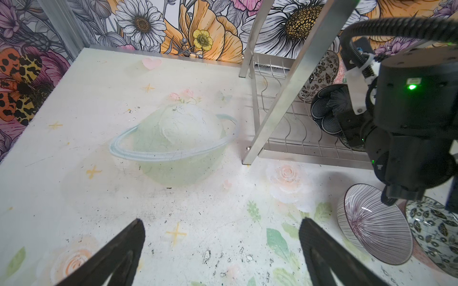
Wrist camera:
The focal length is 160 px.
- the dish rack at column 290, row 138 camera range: 39.6 cm
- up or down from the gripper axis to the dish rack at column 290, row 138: down
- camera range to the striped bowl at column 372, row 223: 30.0 cm
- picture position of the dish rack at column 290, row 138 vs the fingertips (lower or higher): higher
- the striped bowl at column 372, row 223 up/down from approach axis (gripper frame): down 18.1 cm
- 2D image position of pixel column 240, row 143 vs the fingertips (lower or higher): higher
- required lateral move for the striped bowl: right
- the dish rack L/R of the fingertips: right
